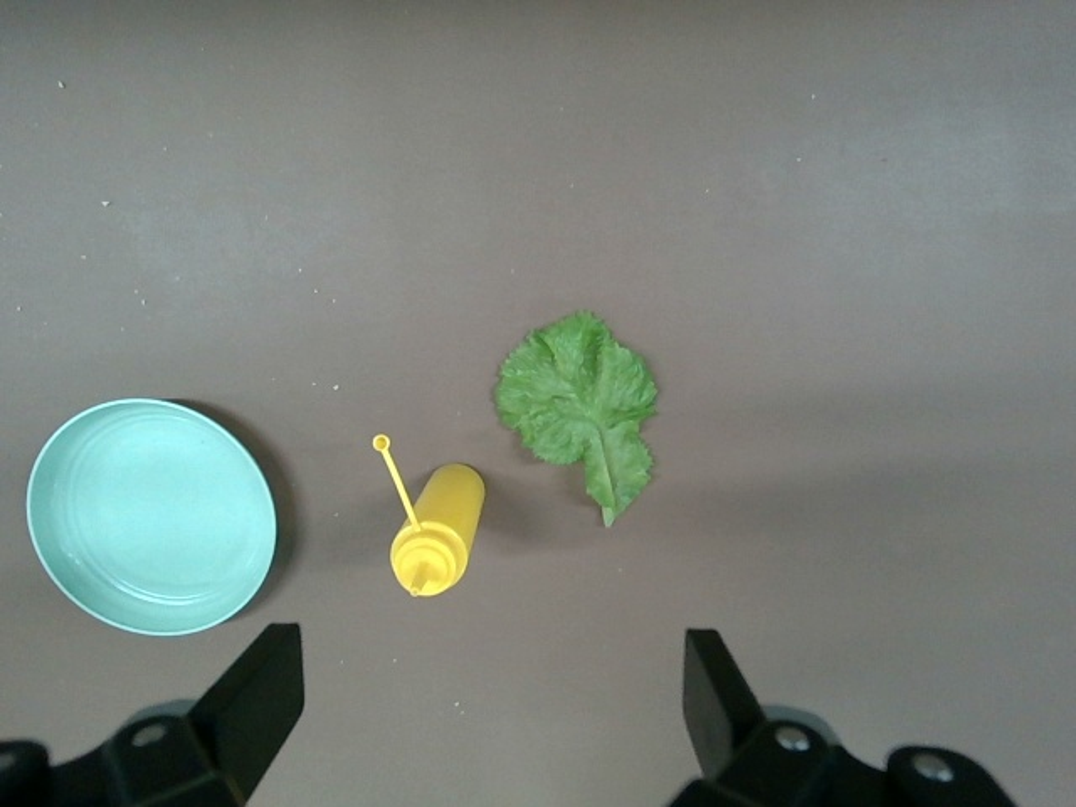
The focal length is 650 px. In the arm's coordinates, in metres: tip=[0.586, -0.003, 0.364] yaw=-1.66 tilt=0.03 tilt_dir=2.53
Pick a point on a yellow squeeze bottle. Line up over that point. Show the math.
Yellow squeeze bottle: pixel (434, 538)
Going straight down, the gripper lands at: (530, 418)
Offset right in the picture ≈ -0.056 m
Offset up in the picture ≈ -0.052 m
Picture right, in the arm's axes = (cos(yaw), sin(yaw)) = (cos(-1.66), sin(-1.66)) = (-0.089, -0.996)
Picture up, in the arm's axes = (-sin(yaw), cos(yaw)) = (0.996, -0.089)
Move = offset right × picture right + offset up × picture up = -0.056 × (-0.089, -0.996) + (-0.052) × (0.996, -0.089) = (-0.047, 0.060) m
Goal = tip + move = (0.586, -0.003) + (-0.047, 0.060) = (0.539, 0.057) m
Length of the move = √((-0.047)² + 0.060²) = 0.076 m
Lined up to begin with (within 0.02 m)? 0.076 ≥ 0.02, so no
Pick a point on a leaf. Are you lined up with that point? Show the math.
Leaf: pixel (577, 394)
Going straight down, the gripper lands at: (530, 418)
Offset right in the picture ≈ 0.038 m
Offset up in the picture ≈ 0.018 m
Picture right, in the arm's axes = (cos(yaw), sin(yaw)) = (cos(-1.66), sin(-1.66)) = (-0.089, -0.996)
Picture up, in the arm's axes = (-sin(yaw), cos(yaw)) = (0.996, -0.089)
Move = offset right × picture right + offset up × picture up = 0.038 × (-0.089, -0.996) + 0.018 × (0.996, -0.089) = (0.015, -0.039) m
Goal = tip + move = (0.586, -0.003) + (0.015, -0.039) = (0.601, -0.042) m
Length of the move = √(0.015² + (-0.039)²) = 0.042 m
Lined up (within 0.02 m)? 0.042 ≥ 0.02, so no
